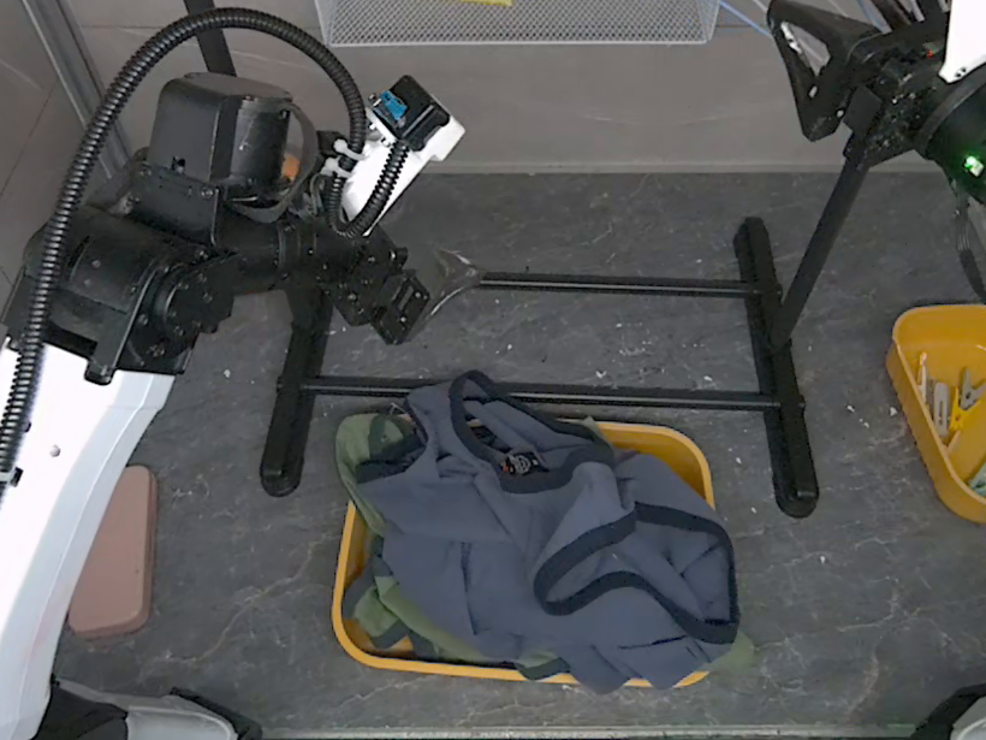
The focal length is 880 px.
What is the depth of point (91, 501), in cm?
40.6
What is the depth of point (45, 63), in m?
1.08
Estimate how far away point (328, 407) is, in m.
1.00
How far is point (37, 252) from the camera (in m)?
0.40
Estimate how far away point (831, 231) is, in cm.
86.2
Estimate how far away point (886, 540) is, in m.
0.91
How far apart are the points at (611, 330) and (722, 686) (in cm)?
40.6
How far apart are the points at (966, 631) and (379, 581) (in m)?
0.57
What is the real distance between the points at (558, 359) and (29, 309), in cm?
71.7
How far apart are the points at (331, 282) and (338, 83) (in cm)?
12.7
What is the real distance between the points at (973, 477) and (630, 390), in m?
0.37
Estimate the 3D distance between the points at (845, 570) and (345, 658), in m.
0.50
